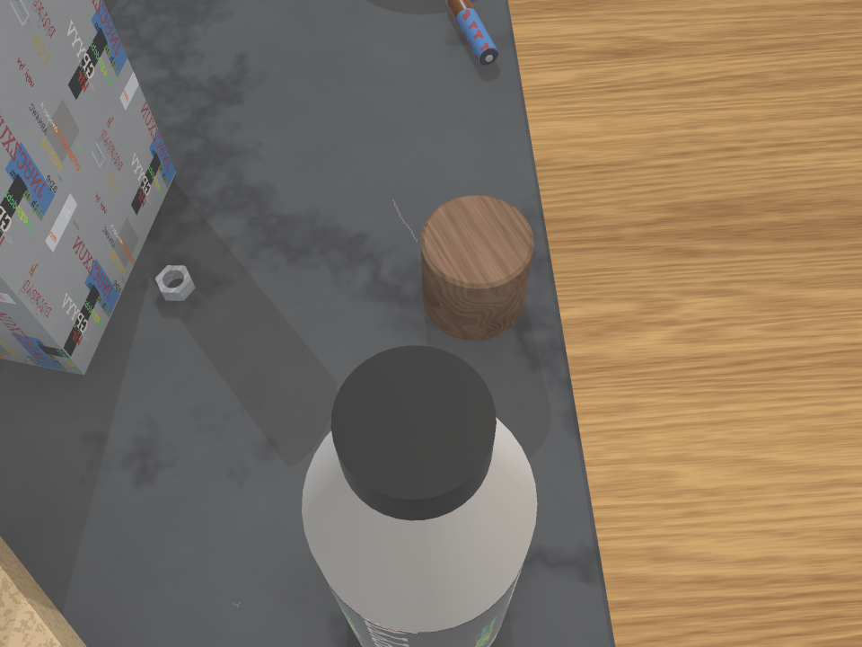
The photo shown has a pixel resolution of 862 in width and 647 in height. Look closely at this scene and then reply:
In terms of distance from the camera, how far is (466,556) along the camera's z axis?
173mm

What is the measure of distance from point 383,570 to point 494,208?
0.565 feet

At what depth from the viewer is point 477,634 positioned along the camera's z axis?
224mm

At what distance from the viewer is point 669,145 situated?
1.420 m

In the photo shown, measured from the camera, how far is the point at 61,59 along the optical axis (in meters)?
0.278

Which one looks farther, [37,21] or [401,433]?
[37,21]

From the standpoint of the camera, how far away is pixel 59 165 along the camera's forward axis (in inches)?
11.34

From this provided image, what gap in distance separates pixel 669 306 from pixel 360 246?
3.246 ft

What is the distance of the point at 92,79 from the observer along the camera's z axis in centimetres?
29.8

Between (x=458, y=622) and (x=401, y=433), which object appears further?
(x=458, y=622)

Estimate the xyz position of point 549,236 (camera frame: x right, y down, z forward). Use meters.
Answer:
(0.186, -0.136, 1.333)

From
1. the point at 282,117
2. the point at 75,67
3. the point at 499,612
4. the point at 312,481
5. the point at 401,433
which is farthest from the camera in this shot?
the point at 282,117

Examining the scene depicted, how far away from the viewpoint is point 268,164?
38.0cm

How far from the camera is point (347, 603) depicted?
0.195 meters

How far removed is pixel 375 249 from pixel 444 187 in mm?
44

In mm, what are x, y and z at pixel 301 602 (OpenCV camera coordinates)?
(-44, 95, 289)

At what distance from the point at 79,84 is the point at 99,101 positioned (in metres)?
0.014
